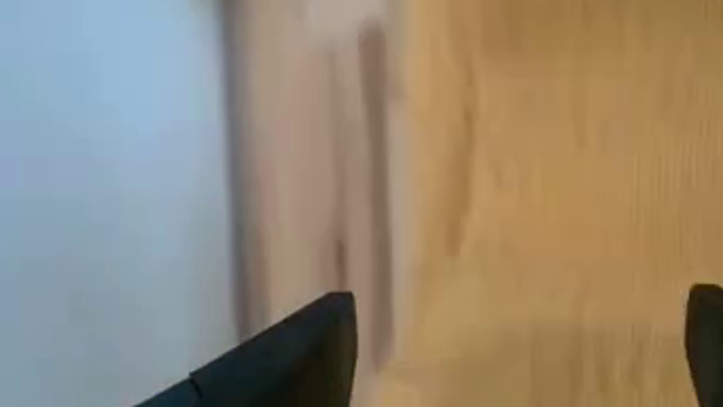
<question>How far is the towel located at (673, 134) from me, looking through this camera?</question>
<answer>It's 155mm away.</answer>
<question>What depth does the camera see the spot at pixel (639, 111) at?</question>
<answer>161mm, roughly.</answer>
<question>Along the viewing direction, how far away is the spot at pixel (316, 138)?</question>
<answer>Estimated at 226mm.</answer>
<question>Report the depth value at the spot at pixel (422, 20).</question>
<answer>Approximately 202mm.</answer>
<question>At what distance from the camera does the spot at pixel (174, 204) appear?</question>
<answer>Maybe 220mm.</answer>
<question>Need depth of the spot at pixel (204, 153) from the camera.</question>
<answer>Roughly 236mm.</answer>
